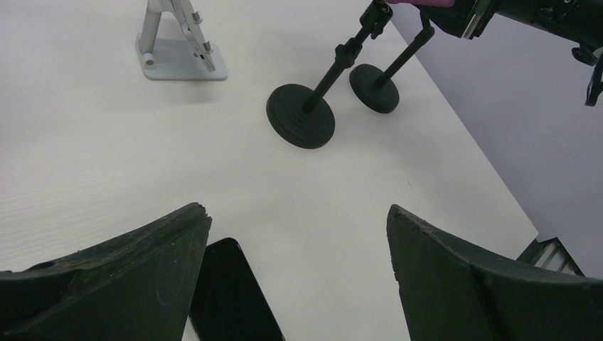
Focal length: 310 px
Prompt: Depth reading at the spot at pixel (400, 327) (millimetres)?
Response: around 387 millimeters

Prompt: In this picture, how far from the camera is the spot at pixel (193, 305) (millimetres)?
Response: around 285 millimeters

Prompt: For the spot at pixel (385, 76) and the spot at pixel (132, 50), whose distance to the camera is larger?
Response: the spot at pixel (385, 76)

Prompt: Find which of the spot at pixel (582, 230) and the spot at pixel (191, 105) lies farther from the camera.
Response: the spot at pixel (582, 230)

